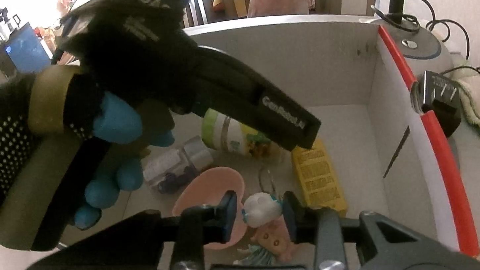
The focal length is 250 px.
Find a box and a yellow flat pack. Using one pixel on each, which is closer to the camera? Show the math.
Box: at (364, 72), depth ≈ 24.0 cm
Yellow flat pack: at (318, 178), depth ≈ 19.5 cm
Depths: 19.5 < 24.0
Closer: yellow flat pack
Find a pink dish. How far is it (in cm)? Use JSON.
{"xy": [211, 187], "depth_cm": 21.8}
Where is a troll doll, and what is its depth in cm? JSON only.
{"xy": [270, 244], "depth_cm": 17.1}
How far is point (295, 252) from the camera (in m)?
0.19
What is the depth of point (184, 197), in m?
0.21
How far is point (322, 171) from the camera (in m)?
0.20
